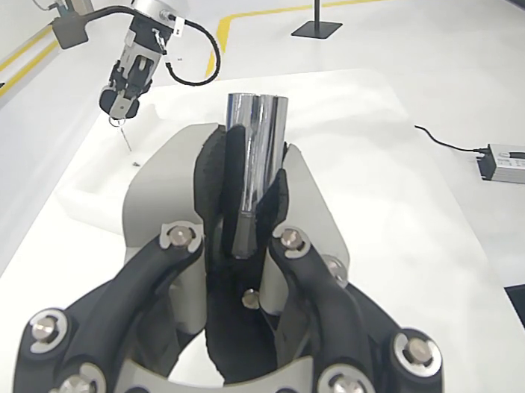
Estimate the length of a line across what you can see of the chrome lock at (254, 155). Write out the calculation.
True size ~ 5.2 cm
Edges: (250, 256), (258, 94)
Apparent size = sqrt((258 - 250)**2 + (256 - 94)**2) = 162 px
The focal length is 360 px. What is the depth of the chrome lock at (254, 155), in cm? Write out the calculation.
Depth = focal length * true size / apparent size = 360 * 5.2 / 162 = 11.6 cm
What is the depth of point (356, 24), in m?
2.580
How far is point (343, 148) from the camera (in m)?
0.566
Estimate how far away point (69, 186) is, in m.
0.530
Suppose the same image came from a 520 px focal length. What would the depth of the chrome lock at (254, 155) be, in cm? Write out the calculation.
Depth = focal length * true size / apparent size = 520 * 5.2 / 162 = 16.7 cm
